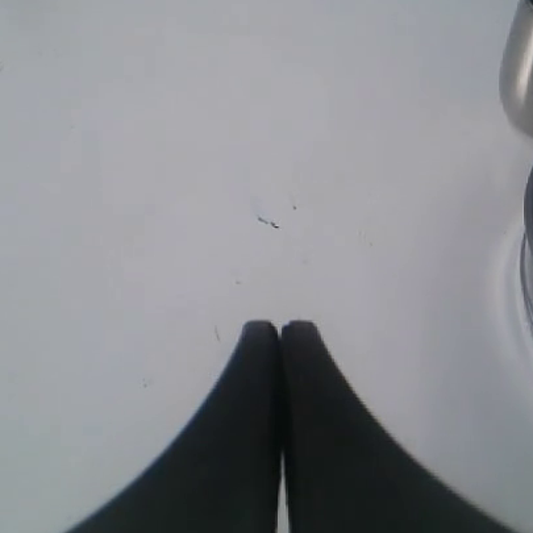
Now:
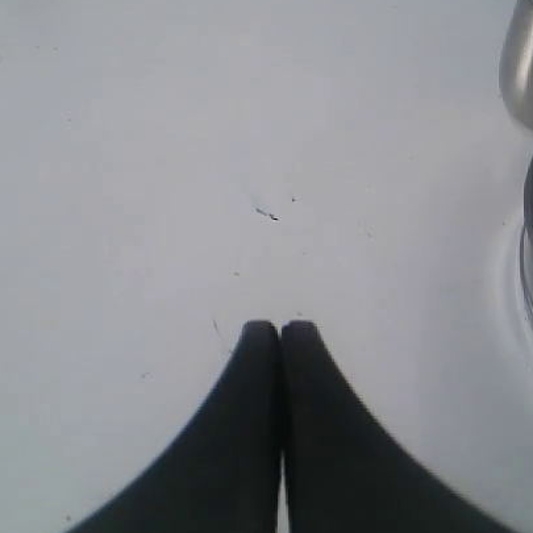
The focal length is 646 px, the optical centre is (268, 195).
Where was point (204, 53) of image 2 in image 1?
[205, 59]
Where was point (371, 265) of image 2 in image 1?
[372, 272]
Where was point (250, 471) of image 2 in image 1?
on the gripper
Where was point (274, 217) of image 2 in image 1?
[275, 225]
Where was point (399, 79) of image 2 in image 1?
[399, 86]
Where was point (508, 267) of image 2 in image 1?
[509, 275]
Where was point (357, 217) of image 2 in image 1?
[357, 225]
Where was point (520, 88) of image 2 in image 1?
[520, 96]
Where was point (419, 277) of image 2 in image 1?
[419, 285]
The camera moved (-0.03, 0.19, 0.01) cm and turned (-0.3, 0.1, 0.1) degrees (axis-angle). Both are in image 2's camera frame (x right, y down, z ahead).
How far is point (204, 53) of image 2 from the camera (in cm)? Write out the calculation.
Same point in image 1: (205, 59)
Lens distortion: small
With the camera's turn undone = (205, 59) rotated by (0.3, -0.1, -0.1) degrees = (204, 56)
Disparity in y = 56 - 53 = 3 px, too small to triangulate
Depth by eye: about 45.1 cm
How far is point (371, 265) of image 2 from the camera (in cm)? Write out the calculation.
Same point in image 1: (372, 272)
Lens distortion: small
With the camera's turn undone = (372, 272) rotated by (0.3, -0.1, -0.1) degrees = (371, 268)
Disparity in y = 268 - 265 = 3 px, too small to triangulate
Depth by eye: about 30.1 cm
